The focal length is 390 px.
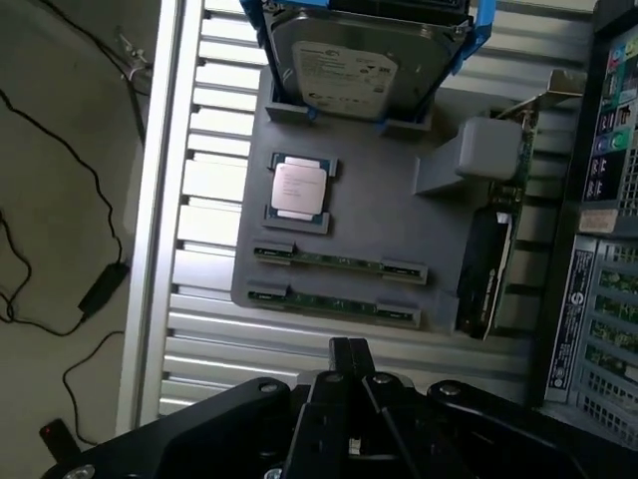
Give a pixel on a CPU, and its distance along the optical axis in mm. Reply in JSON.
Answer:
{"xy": [300, 187], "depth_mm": 321}

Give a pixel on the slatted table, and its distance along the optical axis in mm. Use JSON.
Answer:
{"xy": [190, 328], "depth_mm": 353}

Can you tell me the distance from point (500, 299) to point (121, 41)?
129.7cm

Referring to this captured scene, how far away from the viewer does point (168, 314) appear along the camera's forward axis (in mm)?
353

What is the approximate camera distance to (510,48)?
33.6cm

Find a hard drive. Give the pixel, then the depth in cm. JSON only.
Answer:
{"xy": [358, 61], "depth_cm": 22.2}

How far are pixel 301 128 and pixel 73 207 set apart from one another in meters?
1.174

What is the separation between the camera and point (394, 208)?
1.100 ft

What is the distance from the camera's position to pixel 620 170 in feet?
0.925

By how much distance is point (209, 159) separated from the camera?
0.347 meters

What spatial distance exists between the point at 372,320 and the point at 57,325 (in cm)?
129.4

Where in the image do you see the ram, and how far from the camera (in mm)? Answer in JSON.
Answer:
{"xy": [334, 300], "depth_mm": 332}

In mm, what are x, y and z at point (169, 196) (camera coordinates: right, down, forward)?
(-131, -42, 346)

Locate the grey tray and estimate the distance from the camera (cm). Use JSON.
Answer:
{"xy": [399, 225], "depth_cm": 33.6}

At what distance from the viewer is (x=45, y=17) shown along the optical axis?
3.937 feet

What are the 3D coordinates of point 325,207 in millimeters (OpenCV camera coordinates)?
(6, -32, 336)

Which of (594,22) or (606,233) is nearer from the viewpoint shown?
(606,233)

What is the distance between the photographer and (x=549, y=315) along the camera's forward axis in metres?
0.328

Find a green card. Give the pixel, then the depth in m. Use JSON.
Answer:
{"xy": [493, 248], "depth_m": 0.264}

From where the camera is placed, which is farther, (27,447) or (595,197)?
(27,447)

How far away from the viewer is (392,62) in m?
0.217

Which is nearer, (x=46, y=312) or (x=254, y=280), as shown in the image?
(x=254, y=280)

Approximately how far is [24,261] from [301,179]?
132.0 cm
